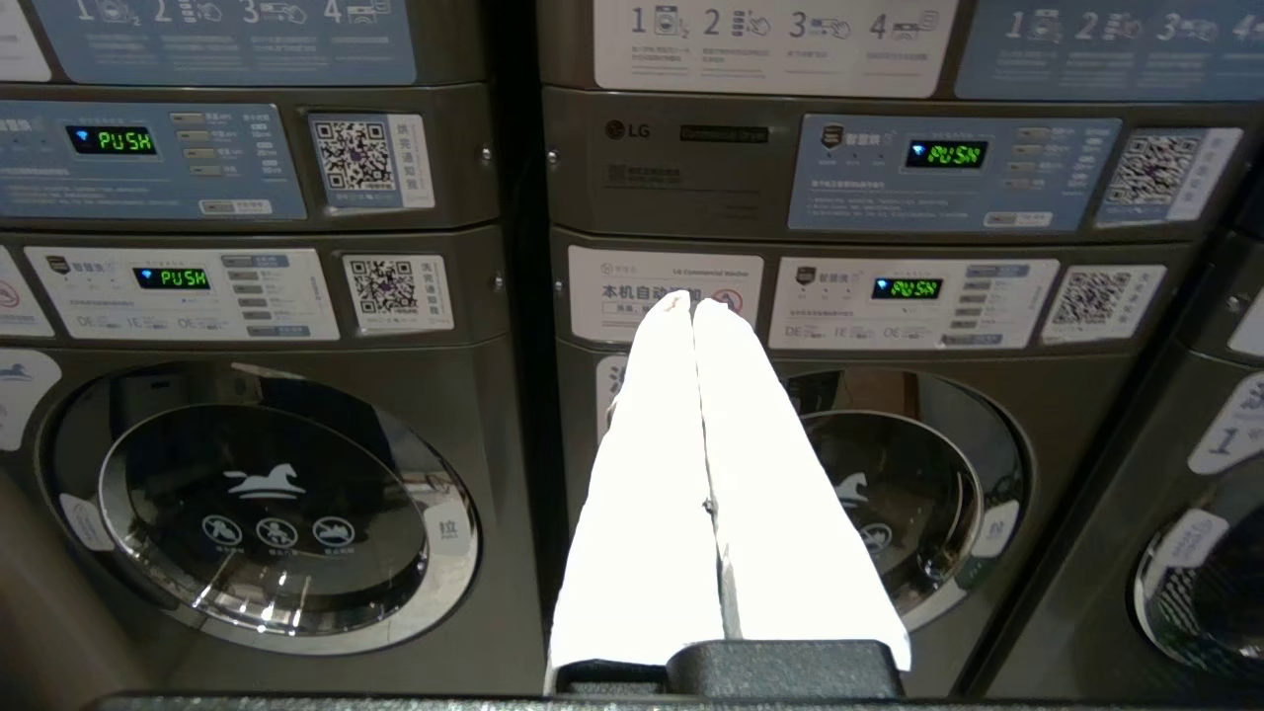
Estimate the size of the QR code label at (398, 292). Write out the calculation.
Real size: about 9.9 cm
Opposite edges: (350, 293), (448, 292)
Size in pixels = sqrt((448 - 350)^2 + (293 - 292)^2) = 98 px
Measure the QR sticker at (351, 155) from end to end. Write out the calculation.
Real size: about 6.3 cm
Opposite edges: (320, 155), (390, 155)
Size in pixels = 390 - 320 = 70 px
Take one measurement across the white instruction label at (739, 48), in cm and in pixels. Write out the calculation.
Real size: about 28.4 cm
Opposite edges: (594, 48), (945, 48)
Size in pixels = 945 - 594 = 351 px
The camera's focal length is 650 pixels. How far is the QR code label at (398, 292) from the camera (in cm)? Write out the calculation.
Distance = focal length * real size / size in pixels = 650 * 9.9 / 98 = 65.7 cm
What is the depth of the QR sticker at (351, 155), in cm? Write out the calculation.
Distance = focal length * real size / size in pixels = 650 * 6.3 / 70 = 58.5 cm
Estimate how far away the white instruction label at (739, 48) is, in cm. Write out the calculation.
Distance = focal length * real size / size in pixels = 650 * 28.4 / 351 = 52.6 cm
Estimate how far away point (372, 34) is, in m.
0.53
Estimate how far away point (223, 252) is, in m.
0.62
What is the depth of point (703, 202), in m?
0.60
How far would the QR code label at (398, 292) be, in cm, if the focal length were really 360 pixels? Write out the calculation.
Distance = focal length * real size / size in pixels = 360 * 9.9 / 98 = 36.4 cm
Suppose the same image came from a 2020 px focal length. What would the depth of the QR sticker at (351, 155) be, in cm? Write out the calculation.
Distance = focal length * real size / size in pixels = 2020 * 6.3 / 70 = 181.8 cm
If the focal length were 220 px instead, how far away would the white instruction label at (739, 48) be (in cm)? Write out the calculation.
Distance = focal length * real size / size in pixels = 220 * 28.4 / 351 = 17.8 cm
